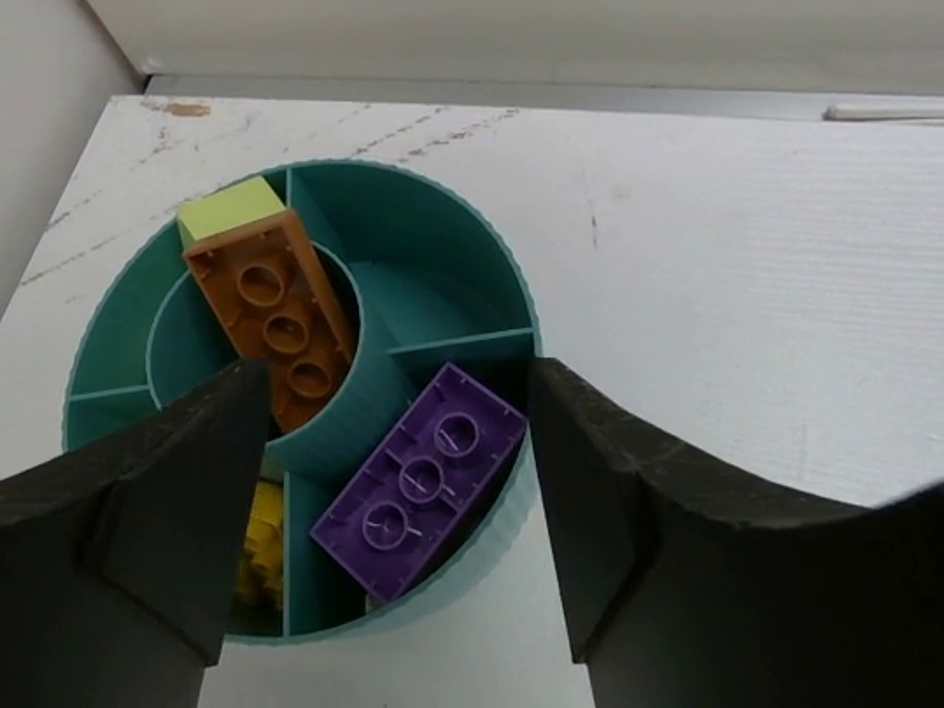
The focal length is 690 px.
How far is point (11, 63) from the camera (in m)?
0.37
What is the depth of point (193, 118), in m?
0.39
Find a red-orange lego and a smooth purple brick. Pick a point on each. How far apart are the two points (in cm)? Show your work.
Red-orange lego: at (258, 270), depth ≈ 18.5 cm
Smooth purple brick: at (424, 475), depth ≈ 19.6 cm
Difference across the image ≈ 7.4 cm
Depth difference = 19.6 - 18.5 = 1.1 cm
Straight-line distance = √(difference across the image² + depth difference²) = √(7.4² + 1.1²) = 7.5 cm
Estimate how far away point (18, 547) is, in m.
0.06
